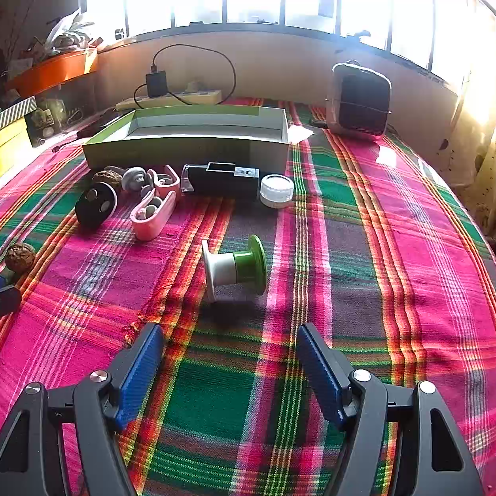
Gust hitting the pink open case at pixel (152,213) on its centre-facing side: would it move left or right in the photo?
left
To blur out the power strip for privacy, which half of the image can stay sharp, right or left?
right
